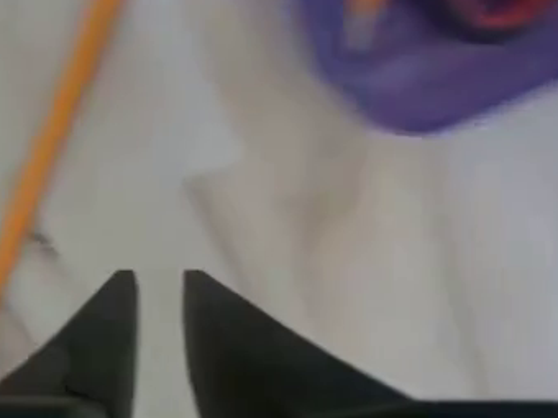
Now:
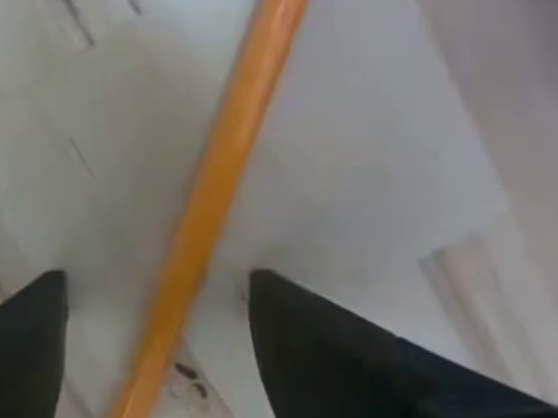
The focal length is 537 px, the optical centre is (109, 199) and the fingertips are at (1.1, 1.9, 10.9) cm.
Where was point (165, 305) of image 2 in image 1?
[24, 197]
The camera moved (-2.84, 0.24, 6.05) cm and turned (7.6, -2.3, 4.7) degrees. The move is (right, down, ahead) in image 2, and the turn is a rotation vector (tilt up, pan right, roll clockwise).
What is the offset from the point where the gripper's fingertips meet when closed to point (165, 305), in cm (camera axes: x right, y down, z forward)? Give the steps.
Match in image 1: (24, 197)
Lens distortion: small
Without the rotation = (24, 197) rotated by (-7.6, 2.3, -4.7) degrees = (48, 275)
Disparity in x = 48 - 165 = -117 px
Pixels from centre = 48 - 109 = -61 px
Depth = (focal length * move right - pixels from centre * move ahead) / disparity = (537 * (-2.84) - (-61) * 6.05) / (-117) = (-1525.08 - (-369.05)) / (-117) = -1156.03 / (-117) = 9.9 cm
Right of the camera = (x - centre x) * depth / focal length = (165 - 109) * 9.9 / 537 = 1.0 cm
Down from the camera = (y - centre y) * depth / focal length = (305 - 199) * 9.9 / 537 = 2.0 cm
From the fingertips = (right, down, depth) - fingertips = (1.0, 2.0, 9.9) - (1.1, 1.9, 10.9) = (-0.1, 0.1, -1.0) cm
Between the fingers? yes
